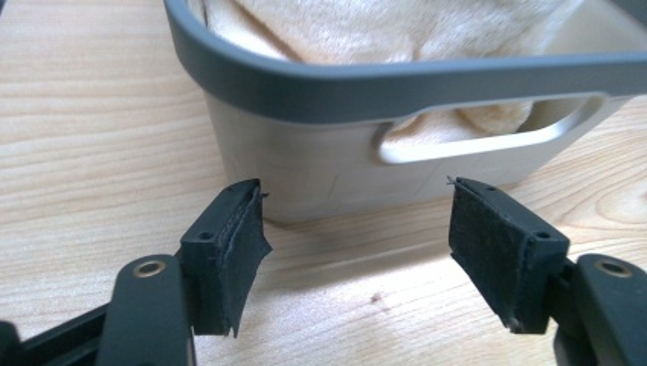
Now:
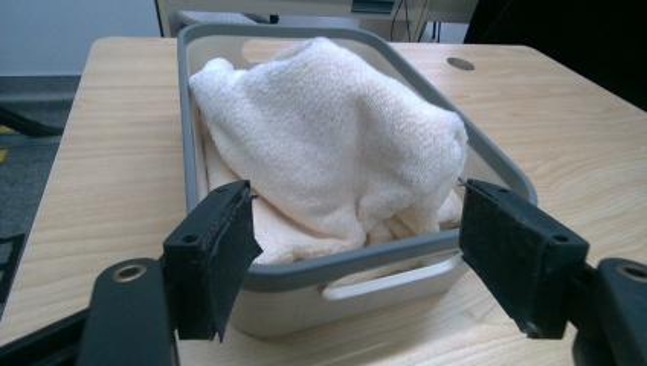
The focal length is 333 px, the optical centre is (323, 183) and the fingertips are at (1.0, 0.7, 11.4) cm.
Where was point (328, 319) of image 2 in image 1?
[370, 205]
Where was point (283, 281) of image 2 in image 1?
[324, 98]
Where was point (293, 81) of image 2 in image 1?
out of view
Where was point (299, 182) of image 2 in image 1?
[340, 6]
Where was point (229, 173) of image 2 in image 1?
[237, 10]
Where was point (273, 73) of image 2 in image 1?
out of view
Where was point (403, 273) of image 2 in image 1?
[486, 139]
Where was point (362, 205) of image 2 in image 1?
[423, 52]
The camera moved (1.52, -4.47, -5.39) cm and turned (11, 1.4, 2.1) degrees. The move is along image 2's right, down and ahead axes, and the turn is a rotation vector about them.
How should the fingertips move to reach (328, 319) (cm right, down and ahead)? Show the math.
Match in image 1: (370, 205)
Lens distortion: small
Without the rotation = (370, 205) rotated by (-11, -1.4, -2.1) degrees = (365, 269)
Disparity in y = 269 − 319 = -50 px
Pixels from centre = 269 − 183 = 86 px
Depth = (focal length × move down − pixels from centre × move ahead) ÷ disparity = (333 × (-4.47) − 86 × (-5.39)) ÷ (-50) = (-1488.51 − (-463.54)) ÷ (-50) = -1024.97 ÷ (-50) = 20.5 cm
Right of the camera = (x − centre x) × depth ÷ focal length = (328 − 323) × 20.5 ÷ 333 = 0.3 cm
Down from the camera = (y − centre y) × depth ÷ focal length = (319 − 183) × 20.5 ÷ 333 = 8.4 cm
Offset = (right, down, depth) − fingertips = (0.3, 8.4, 20.5) − (1.0, 0.7, 11.4) = (-0.7, 7.7, 9.1) cm
Would closing now pinch that exact spot? no
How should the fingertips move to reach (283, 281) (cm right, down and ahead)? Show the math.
Match in image 1: (324, 98)
Lens distortion: small
Without the rotation = (324, 98) rotated by (-11, -1.4, -2.1) degrees = (314, 164)
Disparity in y = 164 − 281 = -117 px
Pixels from centre = 164 − 183 = -19 px
Depth = (focal length × move down − pixels from centre × move ahead) ÷ disparity = (333 × (-4.47) − (-19) × (-5.39)) ÷ (-117) = (-1488.51 − 102.41) ÷ (-117) = -1590.92 ÷ (-117) = 13.6 cm
Right of the camera = (x − centre x) × depth ÷ focal length = (283 − 323) × 13.6 ÷ 333 = -1.6 cm
Down from the camera = (y − centre y) × depth ÷ focal length = (281 − 183) × 13.6 ÷ 333 = 4.0 cm
Offset = (right, down, depth) − fingertips = (-1.6, 4.0, 13.6) − (1.0, 0.7, 11.4) = (-2.6, 3.3, 2.2) cm
Would closing now pinch that exact spot? no
